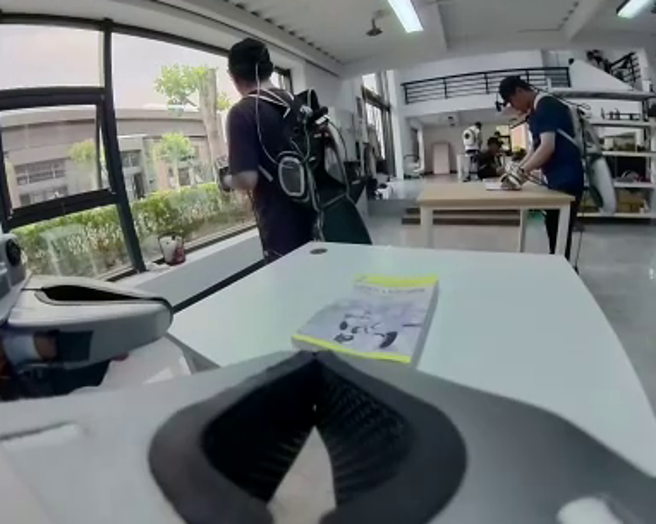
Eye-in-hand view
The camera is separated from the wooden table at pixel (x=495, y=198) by 1413 mm.
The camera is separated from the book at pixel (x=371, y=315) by 443 mm.
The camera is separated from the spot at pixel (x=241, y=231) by 2991 mm.
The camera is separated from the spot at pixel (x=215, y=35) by 1902 mm.
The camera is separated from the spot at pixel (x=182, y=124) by 2143 mm.
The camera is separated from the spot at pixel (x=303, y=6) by 2020 mm.
